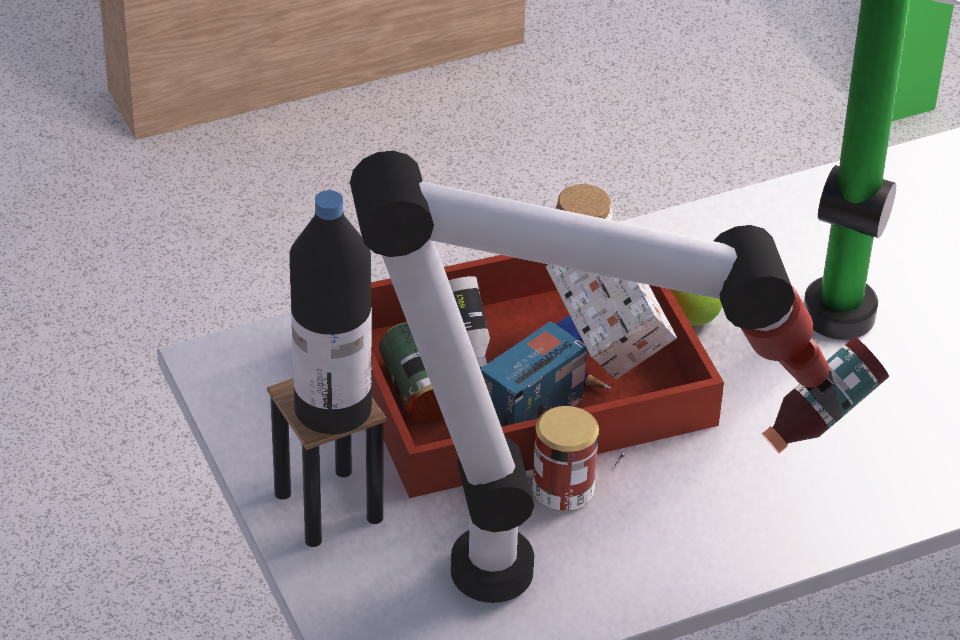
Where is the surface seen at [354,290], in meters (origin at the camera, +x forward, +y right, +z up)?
(2.835, -0.135, 0.032)

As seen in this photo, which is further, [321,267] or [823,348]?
[823,348]

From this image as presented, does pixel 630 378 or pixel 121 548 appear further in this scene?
pixel 121 548

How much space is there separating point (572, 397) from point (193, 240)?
62.90 inches

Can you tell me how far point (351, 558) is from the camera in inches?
120.82

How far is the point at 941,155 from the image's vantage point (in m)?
3.63

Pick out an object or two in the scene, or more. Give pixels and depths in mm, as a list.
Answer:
- box [613, 318]: 3190 mm
- can [409, 374]: 3205 mm

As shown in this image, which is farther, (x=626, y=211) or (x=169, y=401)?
(x=626, y=211)

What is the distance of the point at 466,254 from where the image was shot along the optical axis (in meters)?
4.68

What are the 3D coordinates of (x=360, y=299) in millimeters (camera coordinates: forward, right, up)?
(2852, -129, 22)

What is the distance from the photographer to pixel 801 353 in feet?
9.13

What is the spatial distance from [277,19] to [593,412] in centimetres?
188.7

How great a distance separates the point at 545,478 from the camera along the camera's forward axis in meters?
3.10

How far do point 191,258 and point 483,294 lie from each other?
138.6cm

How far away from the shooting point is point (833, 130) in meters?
4.96

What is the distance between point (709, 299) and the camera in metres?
3.33

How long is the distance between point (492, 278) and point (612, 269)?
0.71m

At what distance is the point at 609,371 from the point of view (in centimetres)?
321.1
